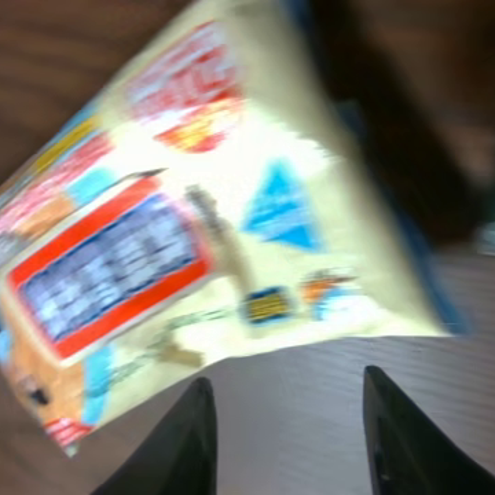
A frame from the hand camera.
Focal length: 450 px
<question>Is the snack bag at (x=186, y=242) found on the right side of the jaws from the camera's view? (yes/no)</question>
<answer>No</answer>
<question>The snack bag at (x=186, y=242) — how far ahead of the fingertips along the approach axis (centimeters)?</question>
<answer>6.7</answer>
